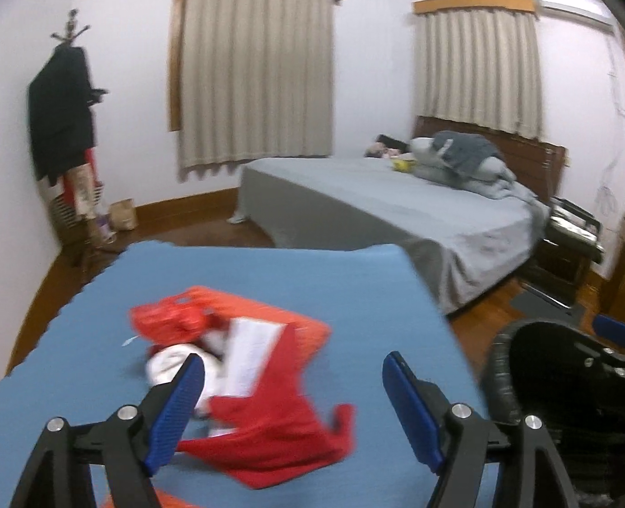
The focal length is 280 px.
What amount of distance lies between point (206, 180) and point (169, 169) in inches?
14.31

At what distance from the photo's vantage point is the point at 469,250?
0.92m

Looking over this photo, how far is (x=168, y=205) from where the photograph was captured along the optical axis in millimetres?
2199

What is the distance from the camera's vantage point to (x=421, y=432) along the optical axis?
0.214 ft

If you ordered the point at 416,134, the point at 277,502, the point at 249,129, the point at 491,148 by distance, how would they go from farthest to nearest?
the point at 416,134
the point at 249,129
the point at 491,148
the point at 277,502

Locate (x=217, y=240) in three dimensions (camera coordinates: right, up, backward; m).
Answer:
(-0.654, 0.105, -1.839)

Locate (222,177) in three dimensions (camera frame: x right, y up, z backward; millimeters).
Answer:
(-823, 727, -2406)

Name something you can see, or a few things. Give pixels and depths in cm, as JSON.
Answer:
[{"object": "red cloth", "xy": [274, 430], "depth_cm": 15.5}]

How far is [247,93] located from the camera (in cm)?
214.3

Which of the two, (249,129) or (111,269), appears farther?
(249,129)

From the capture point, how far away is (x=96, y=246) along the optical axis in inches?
56.21

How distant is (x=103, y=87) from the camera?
1454 mm

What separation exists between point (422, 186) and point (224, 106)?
5.731 ft

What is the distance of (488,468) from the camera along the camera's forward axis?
0.15 meters

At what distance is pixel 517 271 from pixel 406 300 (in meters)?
1.81

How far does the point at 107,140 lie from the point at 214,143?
969 mm

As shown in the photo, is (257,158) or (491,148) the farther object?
(257,158)

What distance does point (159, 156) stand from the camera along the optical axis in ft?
6.61
